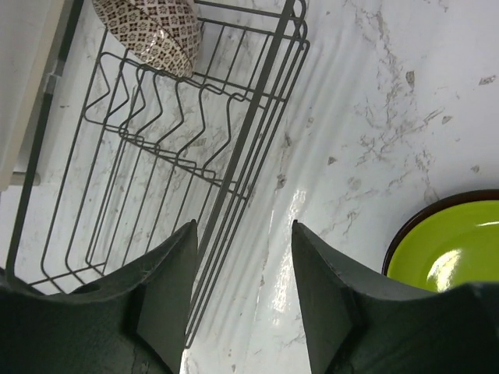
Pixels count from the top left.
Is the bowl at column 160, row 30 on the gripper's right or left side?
left
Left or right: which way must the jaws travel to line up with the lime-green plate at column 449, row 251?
right
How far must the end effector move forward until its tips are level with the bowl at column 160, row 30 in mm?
228 mm
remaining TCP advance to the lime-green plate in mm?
37 mm
